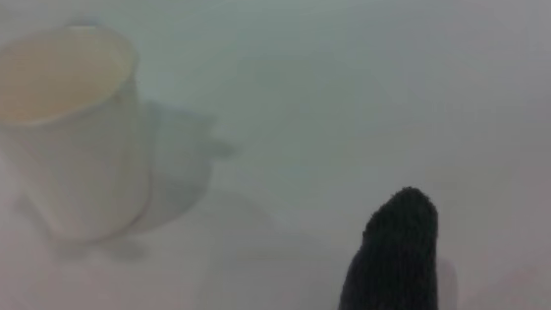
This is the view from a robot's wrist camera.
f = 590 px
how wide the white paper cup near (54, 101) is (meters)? 0.061 m
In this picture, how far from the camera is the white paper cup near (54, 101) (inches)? 11.2 in
